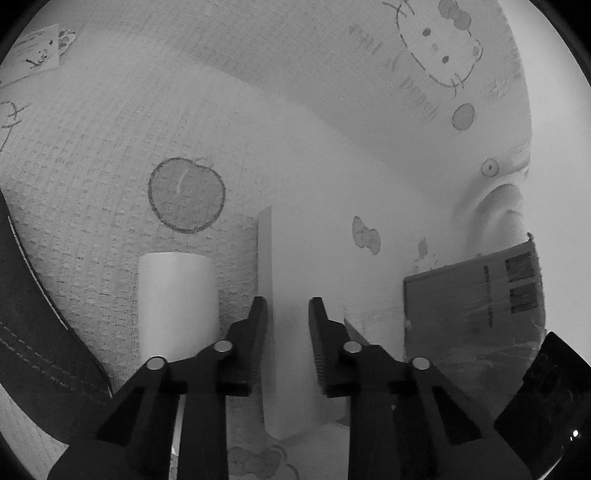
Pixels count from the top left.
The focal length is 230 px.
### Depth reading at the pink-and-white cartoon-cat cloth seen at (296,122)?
22.5 cm.

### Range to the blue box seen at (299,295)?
14.0 cm.

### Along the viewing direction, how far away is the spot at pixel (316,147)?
23.5 cm.

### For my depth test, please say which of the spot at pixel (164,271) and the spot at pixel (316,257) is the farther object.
The spot at pixel (316,257).

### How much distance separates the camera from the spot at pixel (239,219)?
16.2 cm.

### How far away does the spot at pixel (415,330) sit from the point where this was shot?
24.5 cm.

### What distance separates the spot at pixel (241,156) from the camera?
17.6 cm.

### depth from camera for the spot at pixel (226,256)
15.0 cm.

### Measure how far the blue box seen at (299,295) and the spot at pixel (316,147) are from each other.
17.2 cm.

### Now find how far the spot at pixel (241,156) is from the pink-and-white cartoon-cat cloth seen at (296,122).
9.2 cm.

